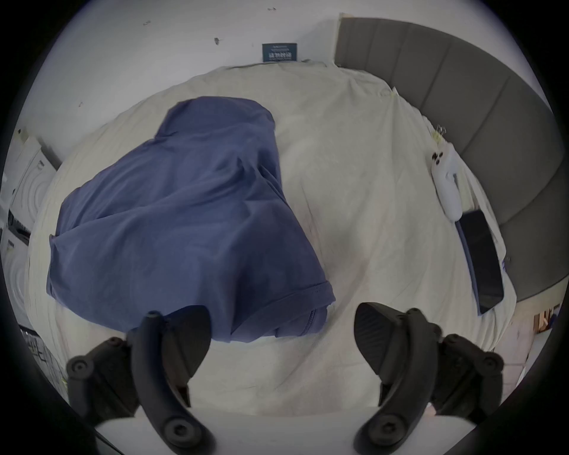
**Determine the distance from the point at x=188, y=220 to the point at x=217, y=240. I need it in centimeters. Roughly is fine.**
It's about 4 cm.

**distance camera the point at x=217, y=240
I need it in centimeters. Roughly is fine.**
Approximately 19 cm.

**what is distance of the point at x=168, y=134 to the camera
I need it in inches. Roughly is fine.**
8 in or so.

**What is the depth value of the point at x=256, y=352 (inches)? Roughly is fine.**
Somewhere near 5 in.

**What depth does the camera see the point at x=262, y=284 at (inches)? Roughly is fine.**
It's roughly 7 in from the lens.

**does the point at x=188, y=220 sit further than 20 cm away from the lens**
No.

